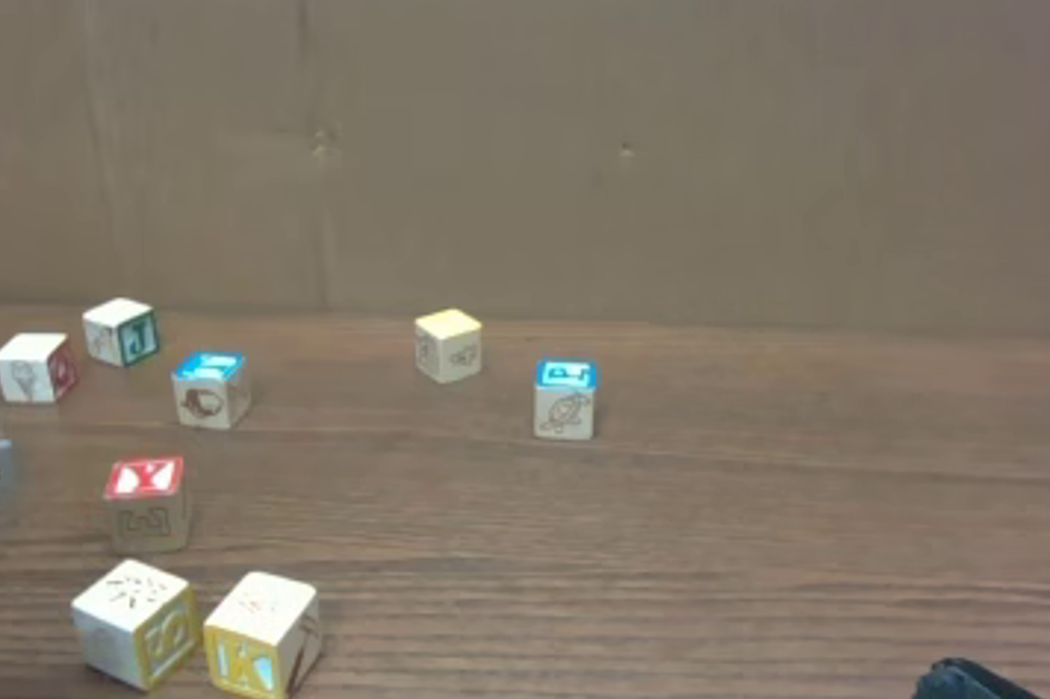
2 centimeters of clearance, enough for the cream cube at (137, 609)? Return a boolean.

False

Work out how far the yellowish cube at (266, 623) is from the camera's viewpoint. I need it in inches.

Approx. 12.9 inches

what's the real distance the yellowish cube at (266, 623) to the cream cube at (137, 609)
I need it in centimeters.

Approx. 4.8 centimeters

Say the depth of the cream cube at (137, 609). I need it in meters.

Approx. 0.335 meters

